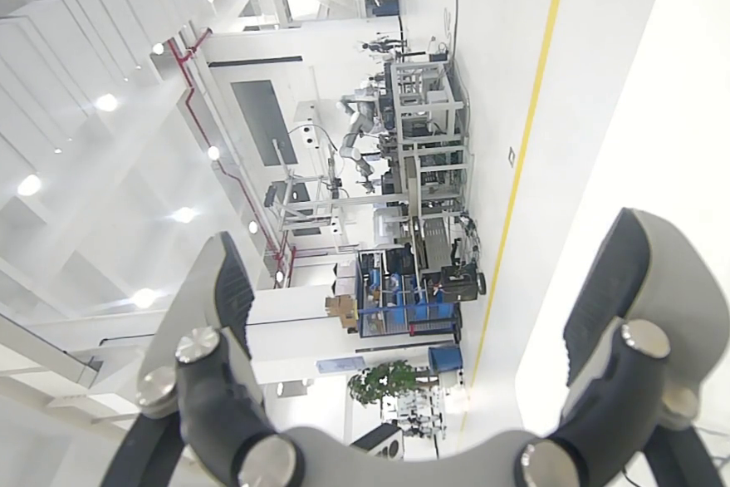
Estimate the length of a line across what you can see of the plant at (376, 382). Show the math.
True span: about 116.3 cm
Edges: (349, 392), (414, 370)
Apparent span = sqrt((414 - 349)^2 + (392 - 370)^2) = 69 px
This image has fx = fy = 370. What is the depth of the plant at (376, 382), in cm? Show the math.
Depth = focal length * true span / apparent span = 370 * 116.3 / 69 = 623.6 cm
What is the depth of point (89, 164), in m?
3.748
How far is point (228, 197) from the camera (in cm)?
659.3
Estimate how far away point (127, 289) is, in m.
4.653
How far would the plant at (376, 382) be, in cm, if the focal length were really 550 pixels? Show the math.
Depth = focal length * true span / apparent span = 550 * 116.3 / 69 = 927.0 cm
